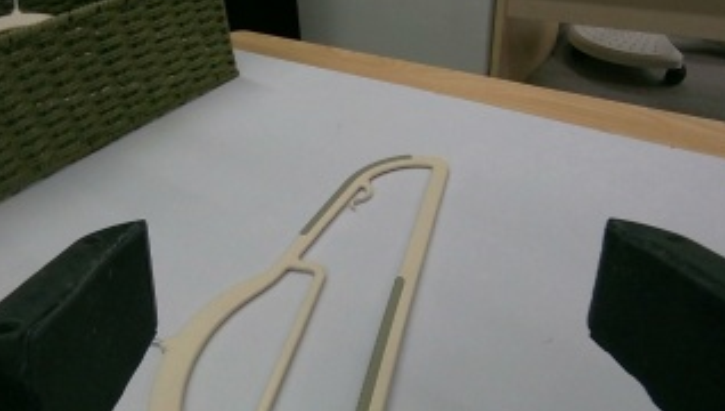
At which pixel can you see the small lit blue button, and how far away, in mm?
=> The camera can't see the small lit blue button from here.
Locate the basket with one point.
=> column 17, row 97
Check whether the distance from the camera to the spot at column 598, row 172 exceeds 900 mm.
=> Nope.
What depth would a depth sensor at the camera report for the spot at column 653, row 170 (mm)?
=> Approximately 365 mm.
